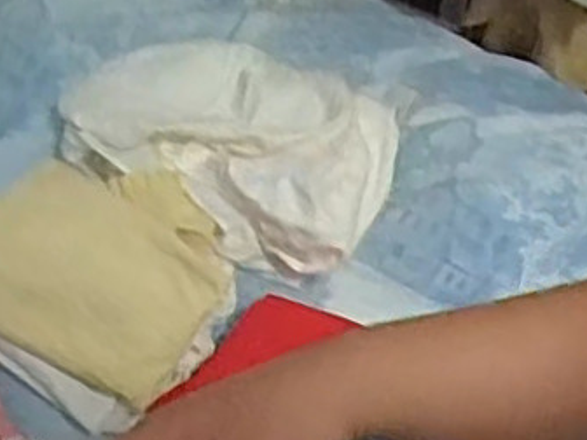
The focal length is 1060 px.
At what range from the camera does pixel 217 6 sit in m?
1.161

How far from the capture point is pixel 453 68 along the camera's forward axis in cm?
111.9

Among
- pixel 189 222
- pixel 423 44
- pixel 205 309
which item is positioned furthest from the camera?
pixel 423 44

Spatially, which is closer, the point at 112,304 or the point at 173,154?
the point at 112,304

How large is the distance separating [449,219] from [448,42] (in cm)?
24.3

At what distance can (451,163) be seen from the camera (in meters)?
1.060

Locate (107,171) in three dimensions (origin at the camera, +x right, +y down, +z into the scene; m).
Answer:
(-0.177, -0.046, 1.007)

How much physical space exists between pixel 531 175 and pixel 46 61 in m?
0.511

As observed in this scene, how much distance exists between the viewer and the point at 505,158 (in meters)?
1.058

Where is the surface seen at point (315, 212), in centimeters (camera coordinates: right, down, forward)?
(1.9, -0.7, 92.6)

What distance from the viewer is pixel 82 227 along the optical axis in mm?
930

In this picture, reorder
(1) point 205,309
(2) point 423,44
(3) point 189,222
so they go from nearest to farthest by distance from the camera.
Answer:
(1) point 205,309
(3) point 189,222
(2) point 423,44

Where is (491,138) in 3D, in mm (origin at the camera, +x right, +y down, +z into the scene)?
(198, -81, 1071)

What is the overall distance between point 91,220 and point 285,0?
386mm

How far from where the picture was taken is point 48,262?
2.992ft

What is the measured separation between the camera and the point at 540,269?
0.984m

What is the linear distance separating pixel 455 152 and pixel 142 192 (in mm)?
323

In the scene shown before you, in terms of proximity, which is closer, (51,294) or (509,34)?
(51,294)

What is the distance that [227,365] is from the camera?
0.913 meters

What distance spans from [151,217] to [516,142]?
15.10 inches

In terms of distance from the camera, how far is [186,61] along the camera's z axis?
40.64 inches

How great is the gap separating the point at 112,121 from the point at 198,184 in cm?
11.0

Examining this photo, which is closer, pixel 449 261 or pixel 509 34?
pixel 449 261
